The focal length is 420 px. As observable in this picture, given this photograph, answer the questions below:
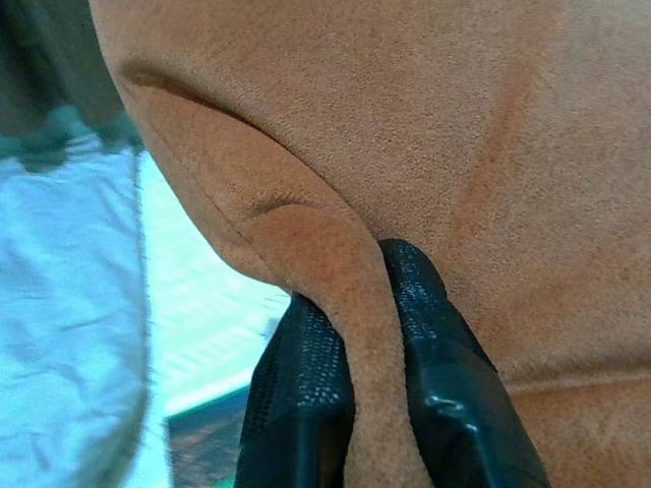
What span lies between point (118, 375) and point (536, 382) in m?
0.44

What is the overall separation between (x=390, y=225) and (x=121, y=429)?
0.39 m

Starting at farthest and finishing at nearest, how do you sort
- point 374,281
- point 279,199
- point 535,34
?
point 535,34 → point 279,199 → point 374,281

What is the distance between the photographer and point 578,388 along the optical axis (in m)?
0.09

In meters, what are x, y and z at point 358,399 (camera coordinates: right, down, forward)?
(0.004, 0.022, 0.057)

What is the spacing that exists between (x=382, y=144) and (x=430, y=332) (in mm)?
55

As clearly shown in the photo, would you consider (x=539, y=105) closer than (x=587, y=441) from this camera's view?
No

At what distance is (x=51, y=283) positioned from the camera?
55.8 cm

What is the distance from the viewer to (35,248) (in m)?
0.62

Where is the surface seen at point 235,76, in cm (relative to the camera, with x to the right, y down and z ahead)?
(-2.4, -4.2, 10.4)

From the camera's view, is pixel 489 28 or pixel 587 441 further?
pixel 489 28

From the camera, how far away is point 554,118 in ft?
0.34

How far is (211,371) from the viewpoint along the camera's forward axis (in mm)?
435

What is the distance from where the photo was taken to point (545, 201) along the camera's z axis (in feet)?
0.33

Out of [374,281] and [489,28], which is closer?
[374,281]

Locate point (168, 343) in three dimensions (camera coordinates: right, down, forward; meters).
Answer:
(-0.183, 0.113, 0.467)

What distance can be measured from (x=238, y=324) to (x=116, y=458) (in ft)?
0.57

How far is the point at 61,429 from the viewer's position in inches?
15.46

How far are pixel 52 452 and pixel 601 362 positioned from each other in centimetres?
45.6

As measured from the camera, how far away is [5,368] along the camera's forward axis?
1.500 ft

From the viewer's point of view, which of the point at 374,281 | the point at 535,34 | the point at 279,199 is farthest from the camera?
the point at 535,34

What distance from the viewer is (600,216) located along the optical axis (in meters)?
0.10
